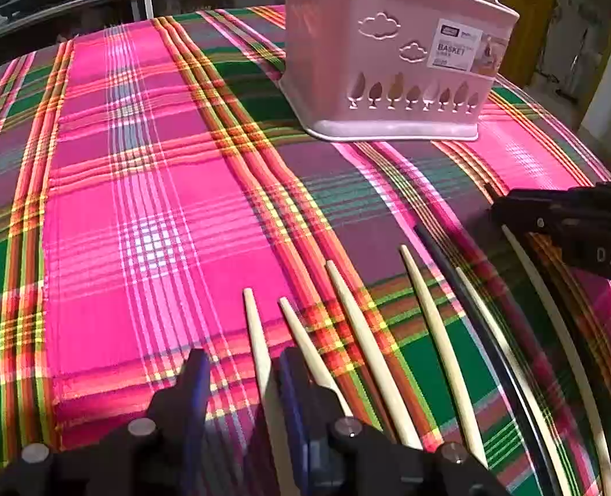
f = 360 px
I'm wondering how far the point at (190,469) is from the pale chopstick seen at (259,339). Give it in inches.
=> roughly 2.6 in
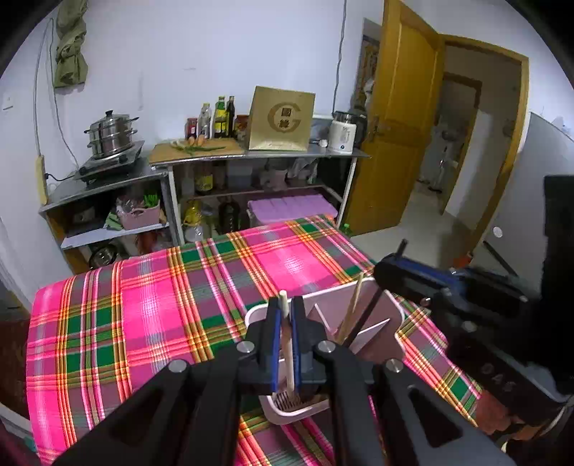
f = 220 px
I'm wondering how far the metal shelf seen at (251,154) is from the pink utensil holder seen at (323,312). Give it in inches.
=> roughly 34.3 in
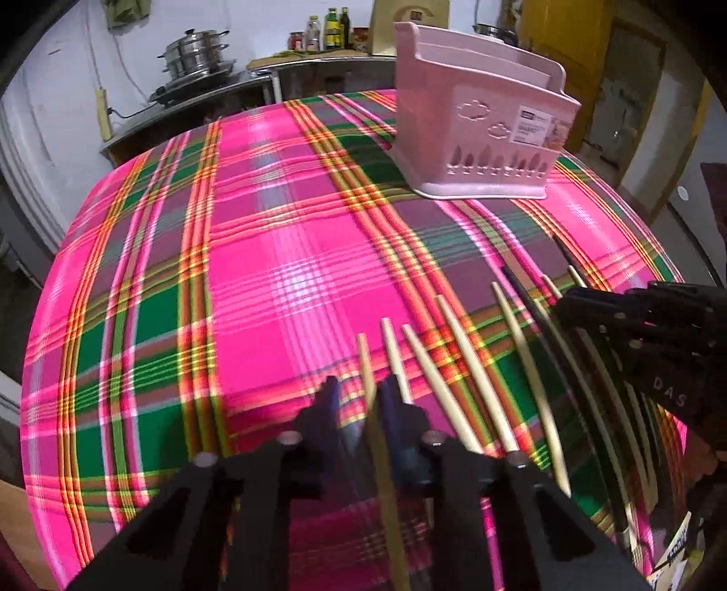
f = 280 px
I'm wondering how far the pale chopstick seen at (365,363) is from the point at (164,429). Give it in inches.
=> roughly 4.5 in
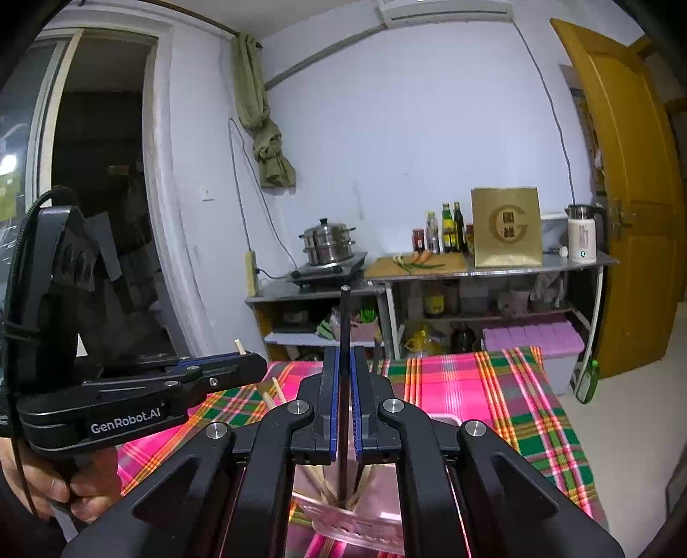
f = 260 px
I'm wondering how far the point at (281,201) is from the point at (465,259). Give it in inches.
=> roughly 46.6 in
